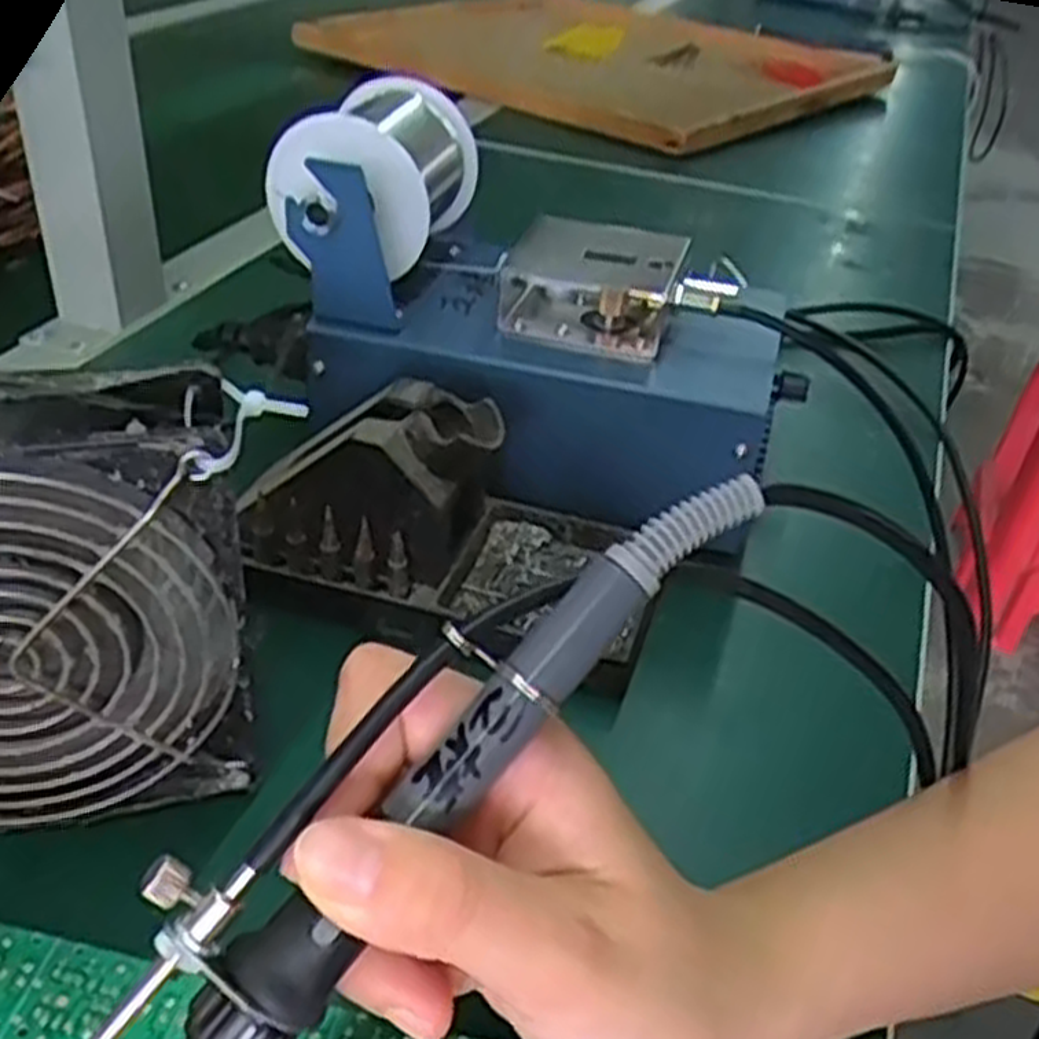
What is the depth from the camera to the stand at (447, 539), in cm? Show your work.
Edges: (242, 494), (643, 640)
Physical span across the view ≈ 15.2 cm
Span in the image = √((643 - 242)² + (640 - 494)²) = 427 px
Focal length ≈ 1080 px
Depth = focal length · physical span / span in the image = 1080 · 15.2 / 427 = 38.4 cm
